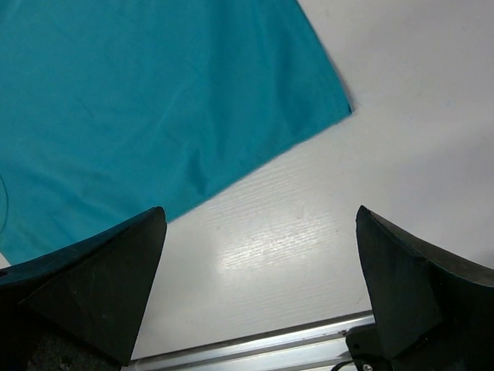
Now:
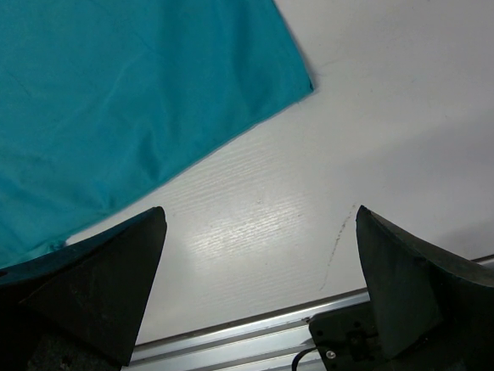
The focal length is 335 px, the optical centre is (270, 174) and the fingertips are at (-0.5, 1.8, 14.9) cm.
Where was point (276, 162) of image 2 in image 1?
[315, 179]
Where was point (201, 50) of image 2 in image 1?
[247, 77]
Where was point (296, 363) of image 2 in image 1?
out of view
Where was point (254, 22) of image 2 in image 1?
[296, 51]
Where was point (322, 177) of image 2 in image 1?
[359, 194]
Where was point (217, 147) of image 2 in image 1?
[260, 165]
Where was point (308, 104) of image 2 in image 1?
[346, 125]
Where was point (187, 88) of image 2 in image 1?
[233, 111]
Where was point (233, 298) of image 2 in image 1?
[272, 308]
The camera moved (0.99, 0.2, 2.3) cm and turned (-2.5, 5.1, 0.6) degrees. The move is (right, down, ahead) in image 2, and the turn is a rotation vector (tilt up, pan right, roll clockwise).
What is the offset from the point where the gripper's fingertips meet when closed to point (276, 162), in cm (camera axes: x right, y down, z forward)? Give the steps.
Same point in image 1: (315, 179)
Lens distortion: small
Corrected for the turn = (315, 179) rotated by (2.5, -5.1, -0.6) degrees = (285, 164)
Disparity in x = 285 − 276 = 9 px, too small to triangulate
Depth ≈ 33.0 cm
Right of the camera = (x − centre x) × depth / focal length = (276 − 270) × 33.0 / 335 = 0.6 cm
Down from the camera = (y − centre y) × depth / focal length = (162 − 174) × 33.0 / 335 = -1.2 cm
Offset = (right, down, depth) − fingertips = (0.6, -1.2, 33.0) − (-0.5, 1.8, 14.9) = (1.1, -3.0, 18.1) cm
Between the fingers? no
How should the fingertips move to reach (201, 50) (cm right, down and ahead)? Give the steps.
Same point in image 1: (247, 77)
Lens distortion: small
Corrected for the turn = (247, 77) rotated by (2.5, -5.1, -0.6) degrees = (215, 60)
Disparity in x = 215 − 201 = 14 px
Pixels from centre = 215 − 270 = -55 px
Depth = (focal length × move right − pixels from centre × move ahead) / disparity = (335 × 0.99 − (-55) × 2.3) / 14 = (331.65 − (-126.5)) / 14 = 458.15 / 14 = 32.7 cm
Right of the camera = (x − centre x) × depth / focal length = (201 − 270) × 32.7 / 335 = -6.7 cm
Down from the camera = (y − centre y) × depth / focal length = (50 − 174) × 32.7 / 335 = -12.1 cm
Offset = (right, down, depth) − fingertips = (-6.7, -12.1, 32.7) − (-0.5, 1.8, 14.9) = (-6.2, -13.9, 17.8) cm
Between the fingers? no
